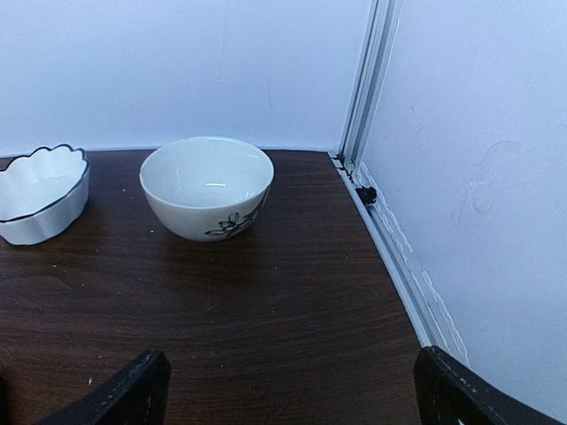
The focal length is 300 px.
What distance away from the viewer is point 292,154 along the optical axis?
0.42 metres

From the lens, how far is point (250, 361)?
188mm

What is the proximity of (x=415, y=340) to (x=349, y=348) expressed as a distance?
59 mm

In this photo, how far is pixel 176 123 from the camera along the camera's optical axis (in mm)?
404

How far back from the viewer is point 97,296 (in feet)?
0.67

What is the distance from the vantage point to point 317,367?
0.19m

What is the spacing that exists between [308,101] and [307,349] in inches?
13.41

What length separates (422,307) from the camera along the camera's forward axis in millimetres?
289

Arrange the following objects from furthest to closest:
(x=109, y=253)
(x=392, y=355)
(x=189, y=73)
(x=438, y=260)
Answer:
(x=189, y=73) > (x=438, y=260) > (x=109, y=253) > (x=392, y=355)

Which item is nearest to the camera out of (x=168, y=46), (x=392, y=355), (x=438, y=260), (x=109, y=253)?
(x=392, y=355)

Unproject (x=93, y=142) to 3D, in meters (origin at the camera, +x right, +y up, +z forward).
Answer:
(-0.300, 0.105, 0.390)

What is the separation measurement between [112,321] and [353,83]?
1.380 feet

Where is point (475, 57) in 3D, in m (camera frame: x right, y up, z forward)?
(0.176, 0.144, 0.219)

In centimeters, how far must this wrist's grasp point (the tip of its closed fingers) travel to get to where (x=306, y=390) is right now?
10.7

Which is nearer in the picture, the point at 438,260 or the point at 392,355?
the point at 392,355

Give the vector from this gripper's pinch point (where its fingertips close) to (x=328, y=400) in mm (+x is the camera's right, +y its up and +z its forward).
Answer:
(25, -72, 80)

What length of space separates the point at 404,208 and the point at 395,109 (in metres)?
0.13

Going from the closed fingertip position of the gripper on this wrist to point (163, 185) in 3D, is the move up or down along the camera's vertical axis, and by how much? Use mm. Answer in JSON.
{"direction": "up", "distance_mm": 77}

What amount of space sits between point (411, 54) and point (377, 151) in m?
0.15

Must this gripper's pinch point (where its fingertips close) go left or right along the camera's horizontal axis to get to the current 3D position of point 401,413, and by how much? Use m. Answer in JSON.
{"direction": "right", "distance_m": 0.077}

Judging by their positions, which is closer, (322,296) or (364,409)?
(364,409)

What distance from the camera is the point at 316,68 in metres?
0.39

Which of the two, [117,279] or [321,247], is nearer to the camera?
[117,279]

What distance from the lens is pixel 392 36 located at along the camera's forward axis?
0.35m

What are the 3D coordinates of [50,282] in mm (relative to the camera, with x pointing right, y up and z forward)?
(-207, -63, 201)

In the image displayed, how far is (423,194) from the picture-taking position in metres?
0.32

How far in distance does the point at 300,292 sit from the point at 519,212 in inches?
7.55
